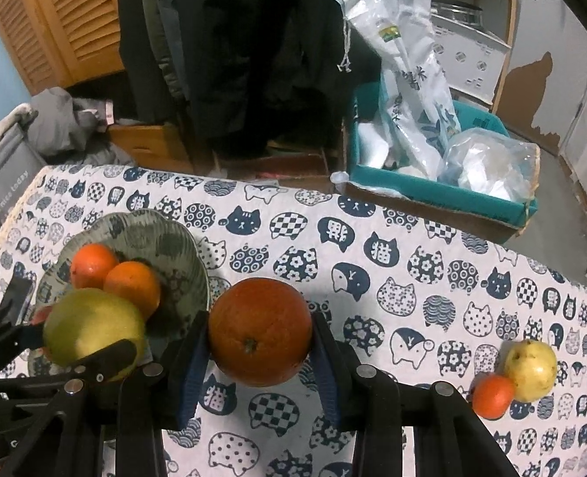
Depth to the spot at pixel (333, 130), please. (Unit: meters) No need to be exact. 0.56 meters
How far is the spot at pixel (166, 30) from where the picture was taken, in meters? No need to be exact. 0.33 meters
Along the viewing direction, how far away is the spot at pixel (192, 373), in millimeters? 75 millimeters
